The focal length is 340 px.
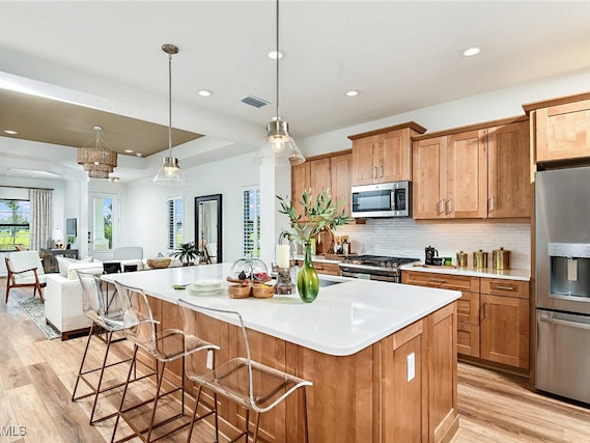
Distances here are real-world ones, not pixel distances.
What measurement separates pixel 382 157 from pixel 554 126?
1733mm

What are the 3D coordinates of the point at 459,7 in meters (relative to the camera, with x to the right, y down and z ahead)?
(1.09, -1.42, 2.27)

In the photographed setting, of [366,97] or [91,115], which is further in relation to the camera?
[91,115]

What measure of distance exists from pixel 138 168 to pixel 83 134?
2.29m

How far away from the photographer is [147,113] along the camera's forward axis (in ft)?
12.2

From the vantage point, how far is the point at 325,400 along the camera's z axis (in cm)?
162

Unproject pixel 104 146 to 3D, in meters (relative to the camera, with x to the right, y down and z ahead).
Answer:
(-3.94, -1.54, 6.86)

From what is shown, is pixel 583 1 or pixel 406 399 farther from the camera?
pixel 583 1

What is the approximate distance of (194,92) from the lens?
3656mm

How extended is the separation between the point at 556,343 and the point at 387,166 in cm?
239

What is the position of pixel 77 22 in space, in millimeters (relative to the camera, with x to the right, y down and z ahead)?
(-1544, -1410, 2354)

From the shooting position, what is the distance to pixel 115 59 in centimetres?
289

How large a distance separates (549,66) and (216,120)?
3.55 meters

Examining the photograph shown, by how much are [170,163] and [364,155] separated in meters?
2.45

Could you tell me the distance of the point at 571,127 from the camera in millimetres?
2830

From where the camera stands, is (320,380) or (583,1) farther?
(583,1)

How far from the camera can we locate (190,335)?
186 centimetres

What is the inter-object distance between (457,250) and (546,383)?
1.57m

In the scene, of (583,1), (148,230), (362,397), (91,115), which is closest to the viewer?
(362,397)

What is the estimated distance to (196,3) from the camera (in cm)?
220

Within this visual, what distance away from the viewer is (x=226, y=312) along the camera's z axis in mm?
1486

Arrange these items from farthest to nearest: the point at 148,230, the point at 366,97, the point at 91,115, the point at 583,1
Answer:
the point at 148,230, the point at 91,115, the point at 366,97, the point at 583,1

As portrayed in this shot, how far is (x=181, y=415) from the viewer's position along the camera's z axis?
2402mm
